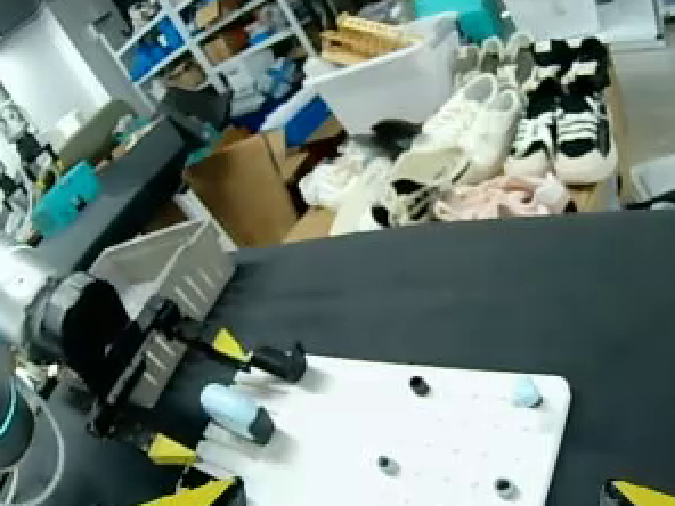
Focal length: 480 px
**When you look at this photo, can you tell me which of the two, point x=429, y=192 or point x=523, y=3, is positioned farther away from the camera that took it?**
point x=523, y=3

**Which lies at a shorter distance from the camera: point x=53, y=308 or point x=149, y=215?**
point x=53, y=308

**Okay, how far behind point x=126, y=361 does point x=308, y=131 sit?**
~194.2 centimetres

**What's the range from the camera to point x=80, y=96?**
~445.6 centimetres

